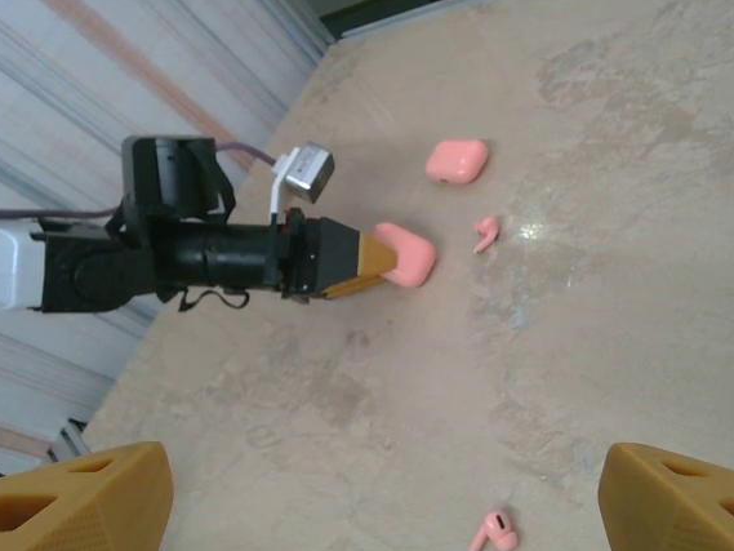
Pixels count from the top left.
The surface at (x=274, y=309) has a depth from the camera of 55.6 cm.
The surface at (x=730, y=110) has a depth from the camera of 34.1 cm.
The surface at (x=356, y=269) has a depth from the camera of 40.3 cm.
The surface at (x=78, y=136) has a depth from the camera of 69.7 cm.
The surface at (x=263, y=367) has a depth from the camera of 51.6 cm.
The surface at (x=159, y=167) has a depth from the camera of 38.6 cm.
